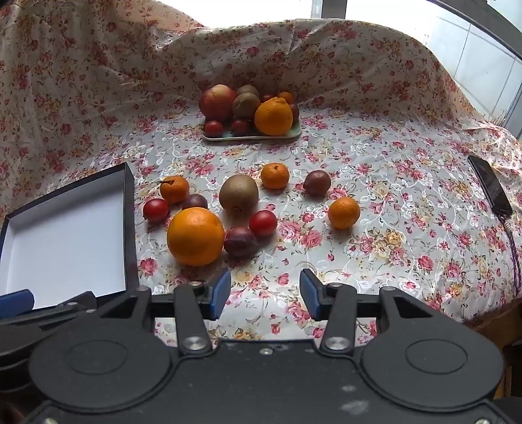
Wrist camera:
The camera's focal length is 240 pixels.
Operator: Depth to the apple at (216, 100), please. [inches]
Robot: 15.7 inches
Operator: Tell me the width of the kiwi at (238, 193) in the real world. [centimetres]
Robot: 4.9 centimetres
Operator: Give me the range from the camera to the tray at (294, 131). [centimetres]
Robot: 42.5 centimetres
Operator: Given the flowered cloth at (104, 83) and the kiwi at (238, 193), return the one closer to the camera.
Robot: the kiwi
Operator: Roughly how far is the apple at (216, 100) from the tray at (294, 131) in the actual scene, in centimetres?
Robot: 15.3 centimetres
